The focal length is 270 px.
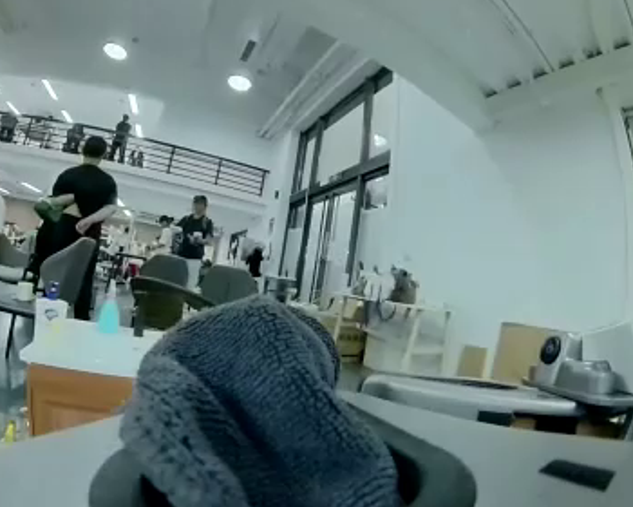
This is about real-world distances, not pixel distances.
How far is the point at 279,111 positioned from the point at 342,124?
1.526 metres

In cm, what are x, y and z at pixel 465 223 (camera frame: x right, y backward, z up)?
(135.7, -237.6, 27.0)

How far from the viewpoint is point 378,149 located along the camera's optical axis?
156.52 inches

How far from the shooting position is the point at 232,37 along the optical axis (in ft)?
12.555

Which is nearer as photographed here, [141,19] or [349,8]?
[349,8]

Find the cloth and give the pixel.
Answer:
(252,449)

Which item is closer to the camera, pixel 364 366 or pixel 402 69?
pixel 402 69

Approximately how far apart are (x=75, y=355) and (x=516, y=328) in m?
2.547

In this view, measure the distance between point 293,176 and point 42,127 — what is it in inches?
230.86

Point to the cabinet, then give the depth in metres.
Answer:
[73, 392], 0.522 metres

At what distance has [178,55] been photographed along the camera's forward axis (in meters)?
4.073

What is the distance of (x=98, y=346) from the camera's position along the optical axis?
0.673 meters

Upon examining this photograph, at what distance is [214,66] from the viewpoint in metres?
4.527

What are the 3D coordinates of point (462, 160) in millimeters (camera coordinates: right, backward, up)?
(1424, -2484, 895)

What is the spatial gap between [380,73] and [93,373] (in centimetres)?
527.5

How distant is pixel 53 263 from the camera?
0.909 meters

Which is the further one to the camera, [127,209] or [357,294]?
[127,209]

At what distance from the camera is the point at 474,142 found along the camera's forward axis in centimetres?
237.4

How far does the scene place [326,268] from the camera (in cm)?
457.1
